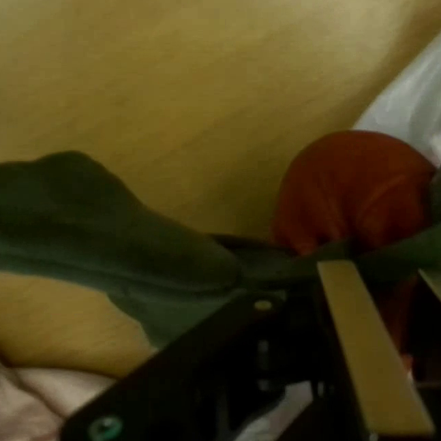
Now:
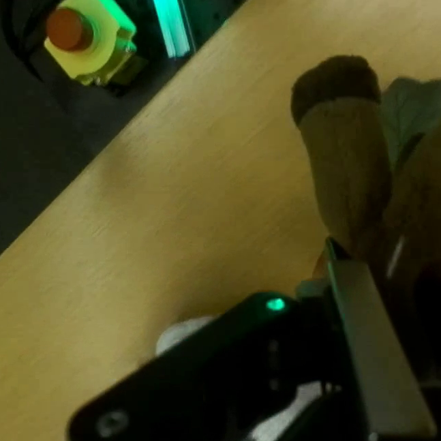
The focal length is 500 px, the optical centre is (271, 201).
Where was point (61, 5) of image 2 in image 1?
out of view
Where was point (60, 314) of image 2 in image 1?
out of view
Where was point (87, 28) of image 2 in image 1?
out of view
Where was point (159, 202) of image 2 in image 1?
out of view
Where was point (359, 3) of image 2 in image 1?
out of view
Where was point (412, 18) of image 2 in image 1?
out of view
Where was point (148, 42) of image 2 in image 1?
out of view
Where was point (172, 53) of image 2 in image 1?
out of view
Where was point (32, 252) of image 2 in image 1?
out of view
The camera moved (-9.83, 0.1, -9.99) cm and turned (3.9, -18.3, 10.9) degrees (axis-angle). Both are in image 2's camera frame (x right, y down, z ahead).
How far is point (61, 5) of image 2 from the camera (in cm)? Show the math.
In image 1: out of view, so can't triangulate
Depth ≈ 49.8 cm
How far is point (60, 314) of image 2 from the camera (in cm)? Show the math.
In image 1: out of view, so can't triangulate
Depth ≈ 43.8 cm
